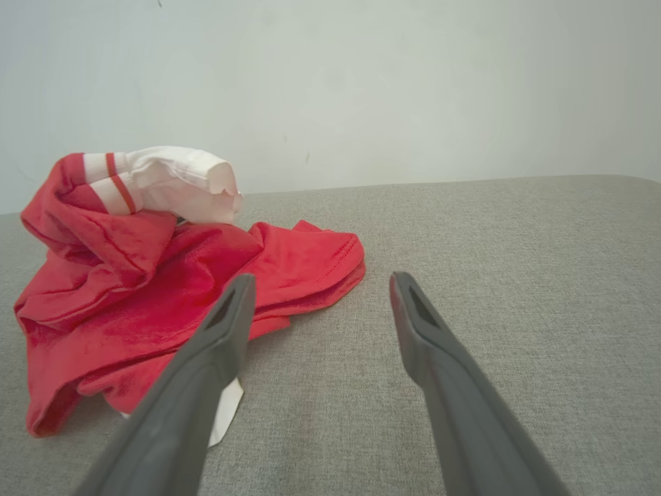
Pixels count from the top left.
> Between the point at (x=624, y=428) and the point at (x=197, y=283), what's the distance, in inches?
9.6
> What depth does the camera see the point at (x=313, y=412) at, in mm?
170
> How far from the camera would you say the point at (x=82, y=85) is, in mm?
585
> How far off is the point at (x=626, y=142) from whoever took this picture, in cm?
52.0
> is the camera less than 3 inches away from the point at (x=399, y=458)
No.
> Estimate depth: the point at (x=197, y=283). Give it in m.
0.212
